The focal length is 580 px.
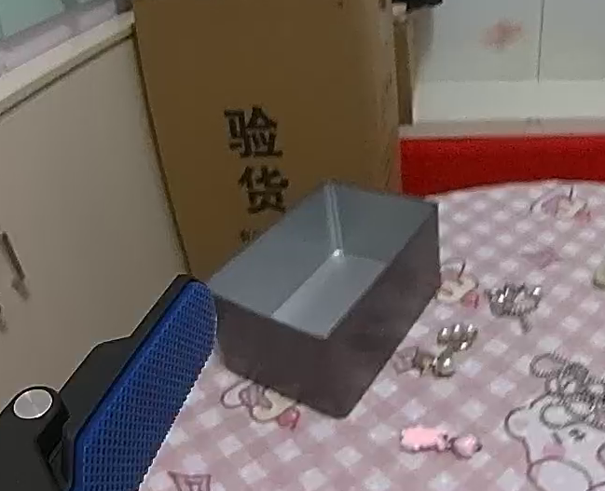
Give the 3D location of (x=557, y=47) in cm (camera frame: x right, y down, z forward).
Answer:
(73.7, -56.7, 148.6)

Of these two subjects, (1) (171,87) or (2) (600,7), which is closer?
(1) (171,87)

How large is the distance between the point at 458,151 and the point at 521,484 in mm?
1174

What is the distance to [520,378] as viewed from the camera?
0.33 metres

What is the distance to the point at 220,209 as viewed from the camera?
1.17 metres

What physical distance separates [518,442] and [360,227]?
0.20 m

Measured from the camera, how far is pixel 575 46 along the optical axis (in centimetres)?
146.8

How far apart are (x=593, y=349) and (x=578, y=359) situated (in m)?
0.01

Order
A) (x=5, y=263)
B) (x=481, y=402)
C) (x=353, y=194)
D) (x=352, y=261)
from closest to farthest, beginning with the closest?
(x=481, y=402) < (x=353, y=194) < (x=352, y=261) < (x=5, y=263)

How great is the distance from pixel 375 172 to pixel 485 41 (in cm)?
76.1

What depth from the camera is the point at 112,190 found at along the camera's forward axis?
101.6cm

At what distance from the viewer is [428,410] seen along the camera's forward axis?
0.32 m

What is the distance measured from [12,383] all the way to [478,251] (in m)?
0.69

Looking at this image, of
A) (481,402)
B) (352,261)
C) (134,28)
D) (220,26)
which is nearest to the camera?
(481,402)

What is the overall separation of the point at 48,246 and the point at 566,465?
0.79 meters

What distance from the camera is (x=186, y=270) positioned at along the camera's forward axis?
4.326 ft

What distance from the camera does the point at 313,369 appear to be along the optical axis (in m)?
0.31

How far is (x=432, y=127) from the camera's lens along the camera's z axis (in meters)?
1.39

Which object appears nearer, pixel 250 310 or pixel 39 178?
pixel 250 310

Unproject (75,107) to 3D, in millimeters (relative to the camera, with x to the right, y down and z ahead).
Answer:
(-385, -205, 886)

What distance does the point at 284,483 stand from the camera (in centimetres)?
29.7

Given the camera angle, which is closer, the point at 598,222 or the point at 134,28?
the point at 598,222

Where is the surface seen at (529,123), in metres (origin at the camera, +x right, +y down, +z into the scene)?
(0.561, -0.297, 1.330)
